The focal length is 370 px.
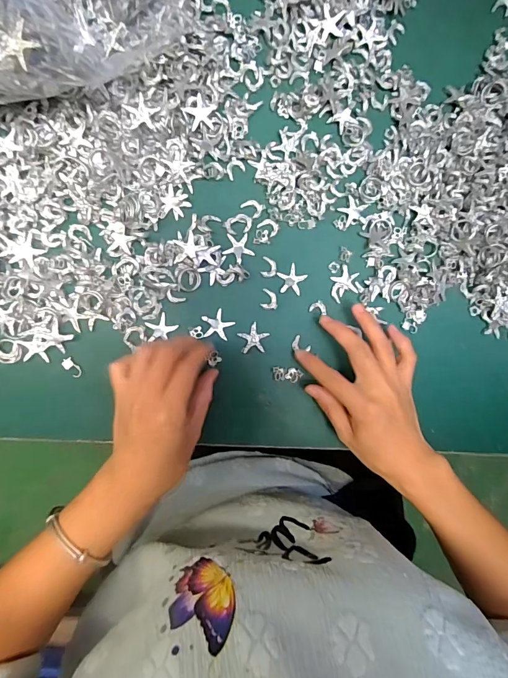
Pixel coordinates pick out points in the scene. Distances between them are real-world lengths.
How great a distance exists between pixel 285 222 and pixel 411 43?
219 millimetres

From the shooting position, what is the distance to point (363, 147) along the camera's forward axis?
356mm

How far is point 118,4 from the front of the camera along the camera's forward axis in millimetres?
302

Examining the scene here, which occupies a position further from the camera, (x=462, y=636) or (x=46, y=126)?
(x=46, y=126)

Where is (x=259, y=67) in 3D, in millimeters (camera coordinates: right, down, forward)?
(5, -248, 342)

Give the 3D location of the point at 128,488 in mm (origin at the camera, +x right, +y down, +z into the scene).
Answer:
(-95, 114, 284)

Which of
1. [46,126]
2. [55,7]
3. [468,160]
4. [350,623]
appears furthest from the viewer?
[468,160]

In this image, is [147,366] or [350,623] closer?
[350,623]

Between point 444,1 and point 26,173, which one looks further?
point 444,1

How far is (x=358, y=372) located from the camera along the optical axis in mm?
318

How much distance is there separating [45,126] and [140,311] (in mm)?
166

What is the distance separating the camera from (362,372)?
316 millimetres

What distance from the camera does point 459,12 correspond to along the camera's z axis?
1.225ft

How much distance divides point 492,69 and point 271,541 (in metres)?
0.481

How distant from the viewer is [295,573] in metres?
0.219

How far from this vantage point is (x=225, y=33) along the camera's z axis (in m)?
0.334

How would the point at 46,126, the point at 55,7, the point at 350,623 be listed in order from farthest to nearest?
1. the point at 46,126
2. the point at 55,7
3. the point at 350,623

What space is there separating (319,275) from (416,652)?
0.901 ft

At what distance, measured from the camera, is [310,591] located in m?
0.208

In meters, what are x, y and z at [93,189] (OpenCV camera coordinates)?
(-0.134, -0.124, 0.310)

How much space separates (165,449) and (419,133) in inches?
14.43

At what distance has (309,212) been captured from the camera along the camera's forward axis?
0.349m

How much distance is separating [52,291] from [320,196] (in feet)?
0.831
